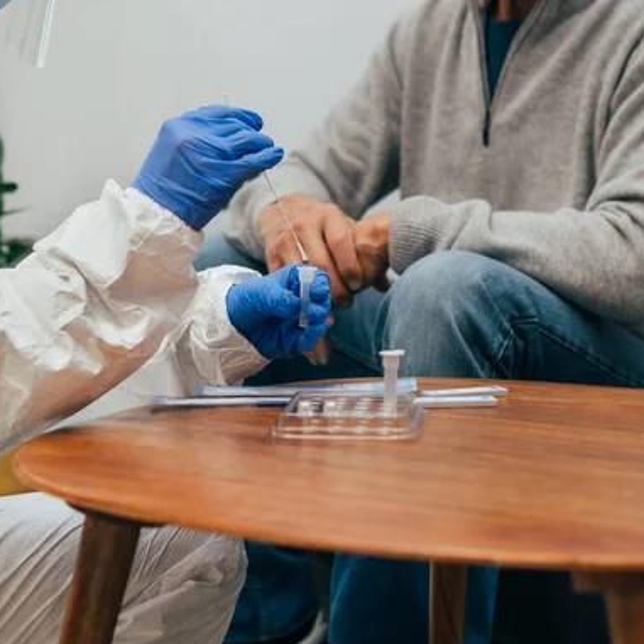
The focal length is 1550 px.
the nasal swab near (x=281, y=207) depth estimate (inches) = 49.8
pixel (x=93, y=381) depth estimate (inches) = 35.2
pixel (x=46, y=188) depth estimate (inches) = 74.5
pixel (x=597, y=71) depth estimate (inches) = 51.4
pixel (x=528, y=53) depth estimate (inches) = 53.4
